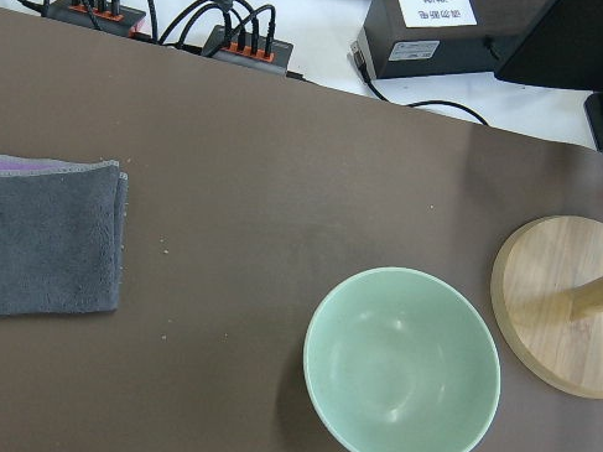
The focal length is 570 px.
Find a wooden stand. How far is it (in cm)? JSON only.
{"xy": [577, 292], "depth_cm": 45.7}
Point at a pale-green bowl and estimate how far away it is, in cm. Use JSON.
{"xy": [400, 359], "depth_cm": 42.8}
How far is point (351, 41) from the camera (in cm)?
67.7
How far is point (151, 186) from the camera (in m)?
0.48
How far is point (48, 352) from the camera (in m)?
0.42
